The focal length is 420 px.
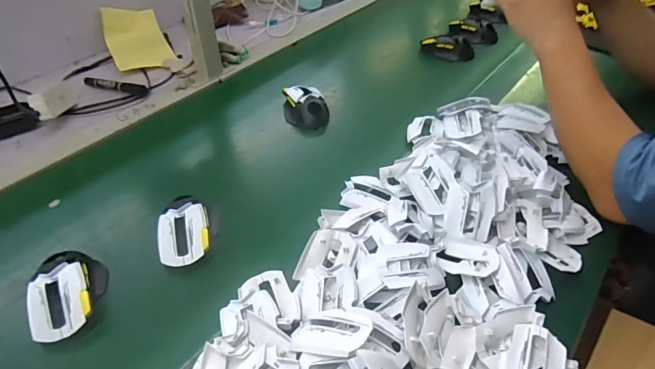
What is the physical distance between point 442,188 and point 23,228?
544mm

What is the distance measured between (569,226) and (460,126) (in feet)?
0.706

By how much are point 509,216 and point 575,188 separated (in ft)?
0.434

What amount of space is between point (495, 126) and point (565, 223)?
17.7cm

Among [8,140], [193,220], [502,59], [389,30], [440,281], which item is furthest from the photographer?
[389,30]

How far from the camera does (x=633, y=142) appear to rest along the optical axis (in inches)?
19.71

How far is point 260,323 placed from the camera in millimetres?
424

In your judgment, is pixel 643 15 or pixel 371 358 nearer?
pixel 371 358

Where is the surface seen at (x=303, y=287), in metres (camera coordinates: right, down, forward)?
(-0.027, 0.115, 0.468)

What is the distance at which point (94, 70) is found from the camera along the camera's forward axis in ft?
2.660

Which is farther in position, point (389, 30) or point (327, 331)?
point (389, 30)

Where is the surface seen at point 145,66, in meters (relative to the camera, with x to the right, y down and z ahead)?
(-0.359, -0.233, 0.821)

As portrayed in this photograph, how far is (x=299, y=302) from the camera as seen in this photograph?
1.500 feet

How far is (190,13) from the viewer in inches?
27.85

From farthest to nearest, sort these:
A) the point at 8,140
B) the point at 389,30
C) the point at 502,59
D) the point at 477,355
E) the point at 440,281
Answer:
the point at 389,30
the point at 502,59
the point at 8,140
the point at 440,281
the point at 477,355

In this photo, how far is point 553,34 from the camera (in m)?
0.552

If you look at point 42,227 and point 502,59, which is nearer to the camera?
point 42,227

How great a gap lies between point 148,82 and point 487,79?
668 millimetres

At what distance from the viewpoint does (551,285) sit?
479mm

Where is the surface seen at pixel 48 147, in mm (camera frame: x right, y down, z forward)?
(-435, -58, 649)

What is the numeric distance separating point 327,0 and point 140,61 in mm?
493

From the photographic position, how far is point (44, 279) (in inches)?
17.74

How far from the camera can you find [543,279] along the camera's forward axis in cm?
48.1
